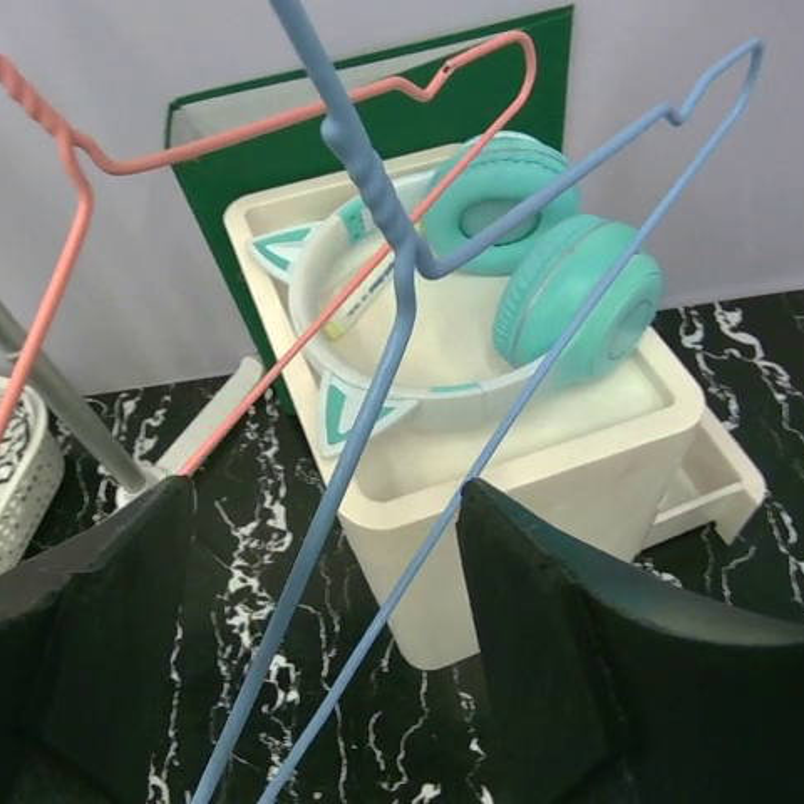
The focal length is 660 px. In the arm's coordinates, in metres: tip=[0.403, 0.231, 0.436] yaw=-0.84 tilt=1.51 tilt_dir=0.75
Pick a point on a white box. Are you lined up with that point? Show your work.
White box: at (555, 484)
Spot straight below the gripper: (464, 769)
Gap right in the picture ≈ 0.074 m
Gap up in the picture ≈ 0.085 m
Picture right, in the arm's axes = (cos(yaw), sin(yaw)) = (cos(-0.84), sin(-0.84)) = (0.667, -0.745)
Picture up, in the arm's axes = (-sin(yaw), cos(yaw)) = (0.745, 0.667)
Move = gap right × picture right + gap up × picture up = 0.074 × (0.667, -0.745) + 0.085 × (0.745, 0.667) = (0.113, 0.002) m
New position = tip + move = (0.403, 0.231) + (0.113, 0.002) = (0.516, 0.233) m
Distance to move = √(0.113² + 0.002²) = 0.113 m
Lined up (within 0.02 m)? 0.113 ≥ 0.02, so no
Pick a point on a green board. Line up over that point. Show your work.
Green board: at (262, 173)
Spot straight below the gripper: (464, 769)
Gap right in the picture ≈ -0.073 m
Gap up in the picture ≈ 0.325 m
Picture right, in the arm's axes = (cos(yaw), sin(yaw)) = (cos(-0.84), sin(-0.84)) = (0.667, -0.745)
Picture up, in the arm's axes = (-sin(yaw), cos(yaw)) = (0.745, 0.667)
Move = gap right × picture right + gap up × picture up = -0.073 × (0.667, -0.745) + 0.325 × (0.745, 0.667) = (0.193, 0.271) m
New position = tip + move = (0.403, 0.231) + (0.193, 0.271) = (0.596, 0.502) m
Distance to move = √(0.193² + 0.271²) = 0.333 m
Lined up to begin with (within 0.02 m)? 0.333 ≥ 0.02, so no
